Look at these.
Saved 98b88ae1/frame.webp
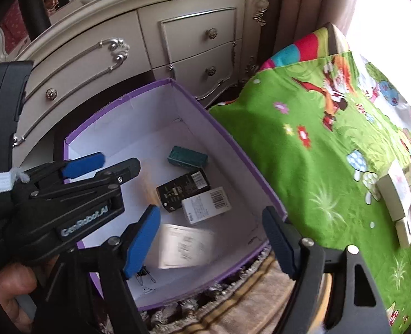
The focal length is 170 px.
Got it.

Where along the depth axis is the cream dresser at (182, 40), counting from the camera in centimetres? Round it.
28 cm
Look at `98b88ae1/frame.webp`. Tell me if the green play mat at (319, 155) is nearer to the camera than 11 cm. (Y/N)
N
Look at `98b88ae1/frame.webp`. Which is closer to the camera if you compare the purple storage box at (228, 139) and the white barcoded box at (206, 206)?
The purple storage box
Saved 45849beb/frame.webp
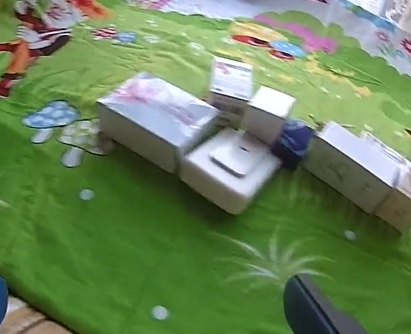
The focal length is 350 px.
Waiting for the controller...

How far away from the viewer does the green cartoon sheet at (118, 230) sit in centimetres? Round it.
25 cm
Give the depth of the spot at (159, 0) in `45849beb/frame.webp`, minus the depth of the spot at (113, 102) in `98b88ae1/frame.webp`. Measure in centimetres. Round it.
28 cm
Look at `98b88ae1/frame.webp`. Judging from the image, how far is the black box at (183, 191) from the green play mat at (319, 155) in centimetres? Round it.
21 cm
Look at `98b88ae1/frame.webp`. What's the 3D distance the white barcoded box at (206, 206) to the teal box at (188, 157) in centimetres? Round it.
10 cm
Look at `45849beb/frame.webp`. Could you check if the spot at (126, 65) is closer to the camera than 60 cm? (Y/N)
Y
